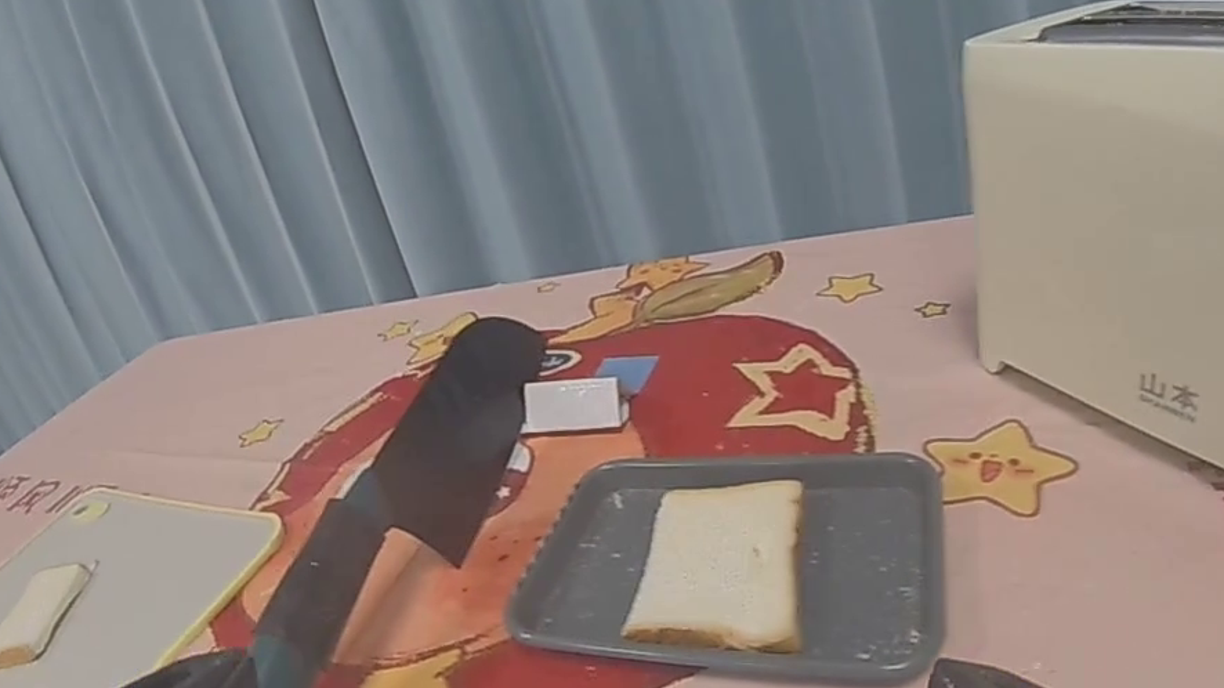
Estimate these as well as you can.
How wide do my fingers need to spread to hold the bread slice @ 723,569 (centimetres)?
5.7 cm
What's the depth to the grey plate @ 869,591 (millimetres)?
230 mm
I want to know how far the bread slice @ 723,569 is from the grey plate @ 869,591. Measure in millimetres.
53 mm
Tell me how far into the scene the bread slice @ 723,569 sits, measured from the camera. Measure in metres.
0.254 m
